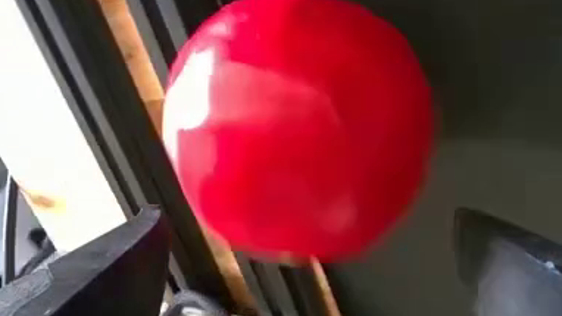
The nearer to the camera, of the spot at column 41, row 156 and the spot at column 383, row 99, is the spot at column 383, row 99.
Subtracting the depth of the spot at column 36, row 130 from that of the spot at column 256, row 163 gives -15.0 cm.
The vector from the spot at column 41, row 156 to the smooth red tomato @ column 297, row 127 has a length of 21.4 cm.
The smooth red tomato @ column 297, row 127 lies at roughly 9.7 cm from the camera.
